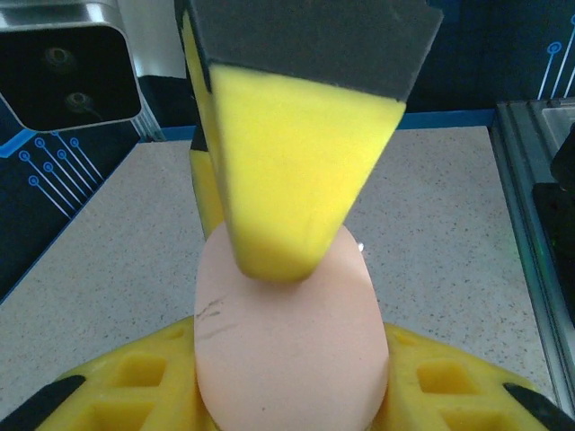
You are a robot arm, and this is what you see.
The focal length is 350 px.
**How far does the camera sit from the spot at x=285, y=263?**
2.6 inches from the camera.

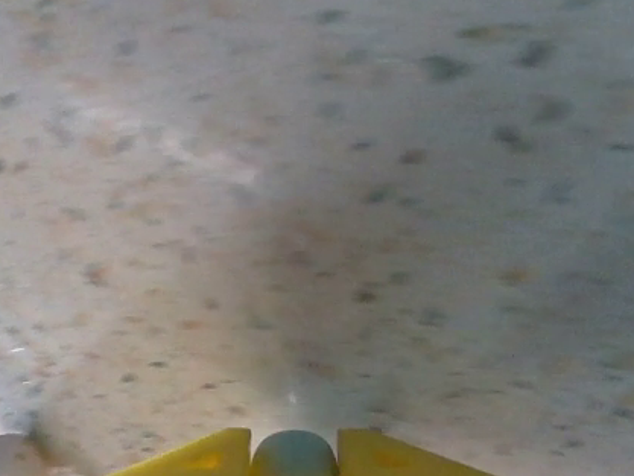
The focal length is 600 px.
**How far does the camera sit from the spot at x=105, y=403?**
4.5 inches from the camera.

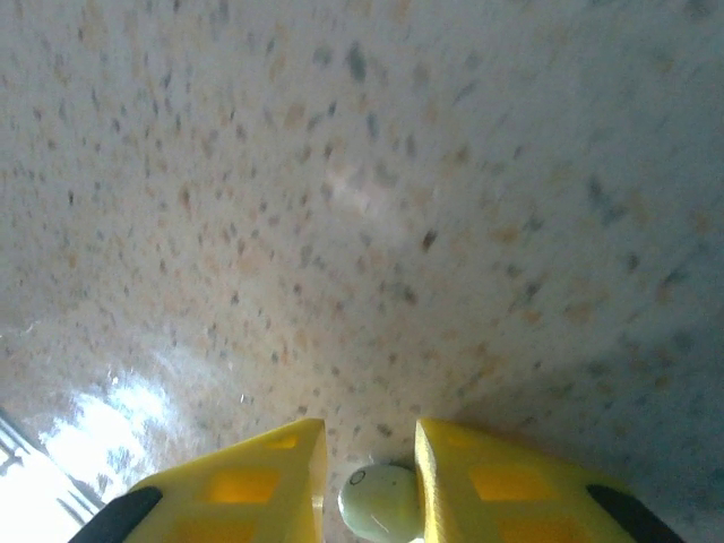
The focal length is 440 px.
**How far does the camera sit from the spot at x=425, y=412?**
3.5 inches from the camera.

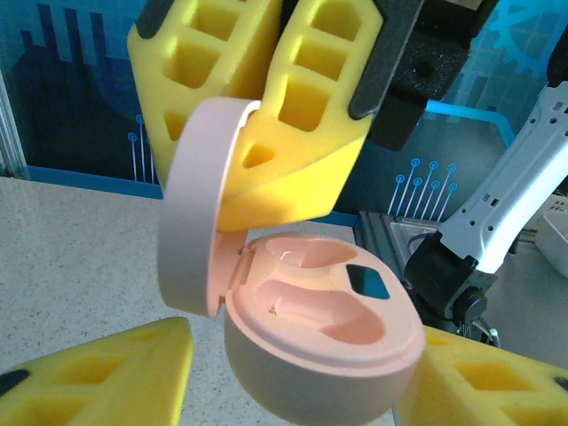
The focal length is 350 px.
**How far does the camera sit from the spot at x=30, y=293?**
17.2 inches from the camera.

